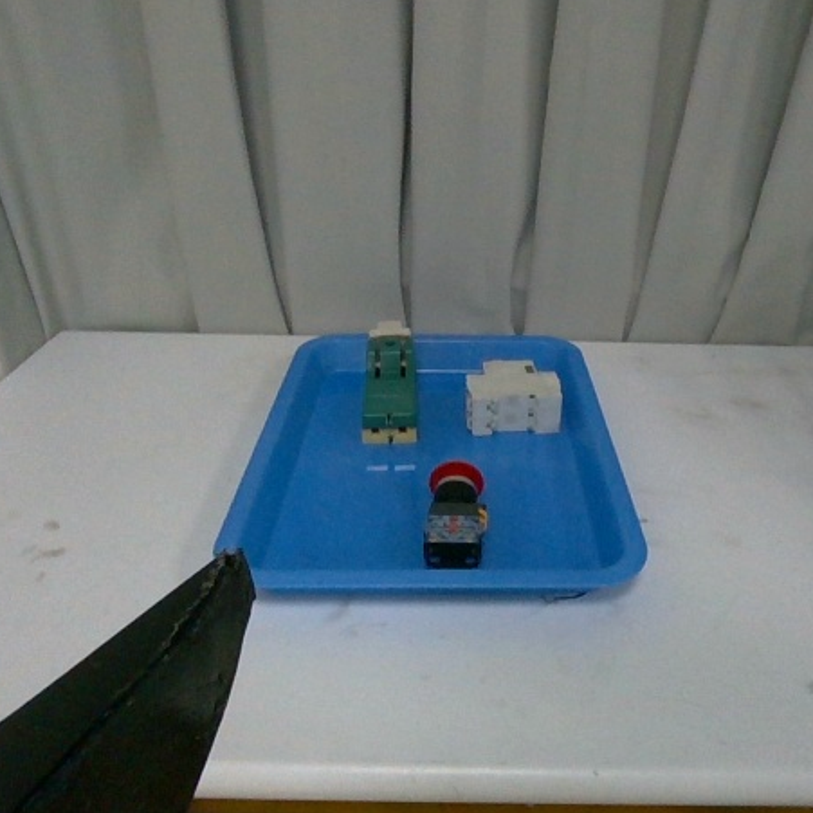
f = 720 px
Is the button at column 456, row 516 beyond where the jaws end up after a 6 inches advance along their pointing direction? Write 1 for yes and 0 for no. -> 1
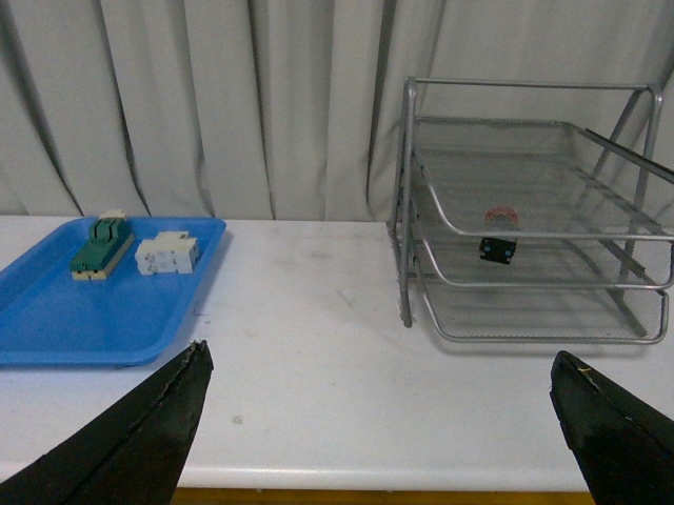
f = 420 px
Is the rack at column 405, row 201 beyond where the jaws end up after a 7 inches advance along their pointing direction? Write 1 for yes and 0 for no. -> 1
